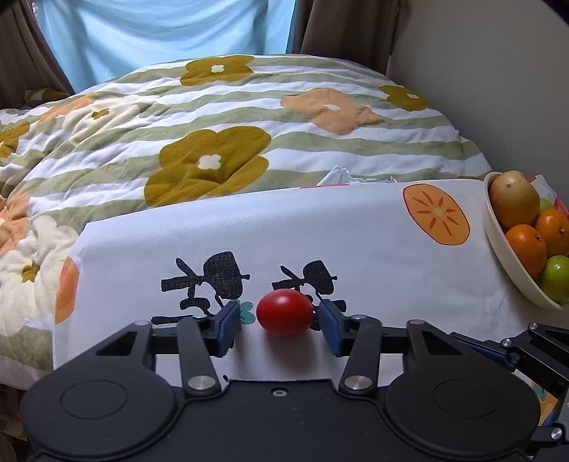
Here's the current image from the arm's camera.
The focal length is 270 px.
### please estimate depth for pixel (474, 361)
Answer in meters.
0.060 m

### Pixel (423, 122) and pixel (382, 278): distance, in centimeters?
77.6 cm

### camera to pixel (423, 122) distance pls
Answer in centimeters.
70.6 cm

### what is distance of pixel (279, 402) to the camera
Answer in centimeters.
5.6 cm

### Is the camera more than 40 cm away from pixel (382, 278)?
No

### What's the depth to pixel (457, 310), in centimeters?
18.1 cm

